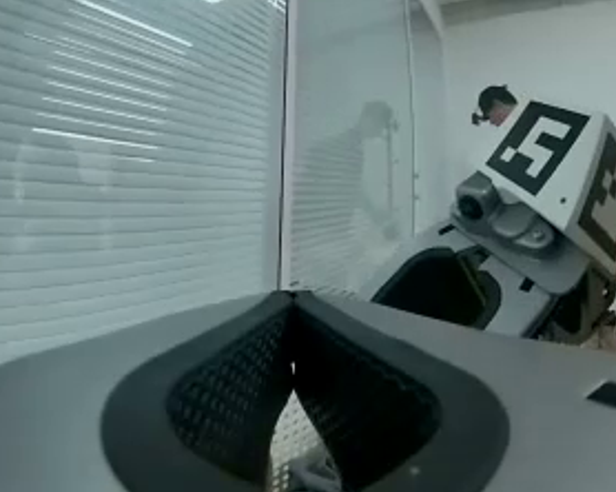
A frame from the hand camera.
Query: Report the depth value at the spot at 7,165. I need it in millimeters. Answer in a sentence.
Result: The spot at 7,165 appears at a camera distance of 307 mm.
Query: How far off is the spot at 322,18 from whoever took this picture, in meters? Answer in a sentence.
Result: The camera sees the spot at 322,18 at a depth of 0.783 m.
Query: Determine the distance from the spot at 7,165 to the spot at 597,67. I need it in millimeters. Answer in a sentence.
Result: Measured in 3D, the distance from the spot at 7,165 to the spot at 597,67 is 3405 mm.
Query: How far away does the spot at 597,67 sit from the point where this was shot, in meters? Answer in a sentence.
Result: Looking through the camera, the spot at 597,67 is about 1.964 m away.
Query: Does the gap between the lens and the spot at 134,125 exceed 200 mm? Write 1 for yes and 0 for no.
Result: 1
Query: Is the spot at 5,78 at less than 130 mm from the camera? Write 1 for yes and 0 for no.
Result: 0
